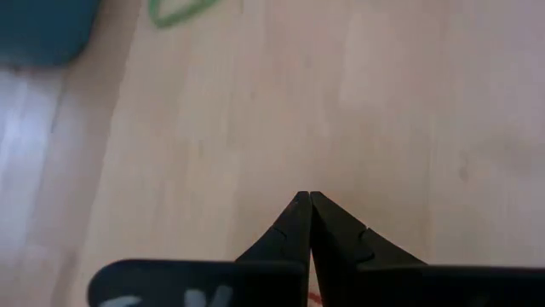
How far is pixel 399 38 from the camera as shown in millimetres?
141

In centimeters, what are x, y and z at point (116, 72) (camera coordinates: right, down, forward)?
(-10.6, -5.6, 18.3)

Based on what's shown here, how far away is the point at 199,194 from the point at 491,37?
168 millimetres

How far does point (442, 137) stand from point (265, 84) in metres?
0.09

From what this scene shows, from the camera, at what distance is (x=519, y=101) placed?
124 millimetres

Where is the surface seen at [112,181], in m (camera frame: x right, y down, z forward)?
(-0.100, 0.015, 0.170)

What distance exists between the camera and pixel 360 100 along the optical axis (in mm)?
141

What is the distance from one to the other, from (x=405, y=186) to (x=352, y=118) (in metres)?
0.04

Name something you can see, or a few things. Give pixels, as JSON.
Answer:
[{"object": "red band", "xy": [314, 298]}]

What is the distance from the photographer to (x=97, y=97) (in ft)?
0.60

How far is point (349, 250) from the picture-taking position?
2.44 inches

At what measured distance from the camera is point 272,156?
0.15 meters

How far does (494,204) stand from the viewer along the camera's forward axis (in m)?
0.12

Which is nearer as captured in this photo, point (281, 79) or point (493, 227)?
point (493, 227)

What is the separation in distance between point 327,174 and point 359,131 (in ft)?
0.09

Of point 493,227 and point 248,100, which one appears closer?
point 493,227

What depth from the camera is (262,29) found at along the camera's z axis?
16.1 cm

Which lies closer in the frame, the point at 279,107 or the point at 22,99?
the point at 279,107
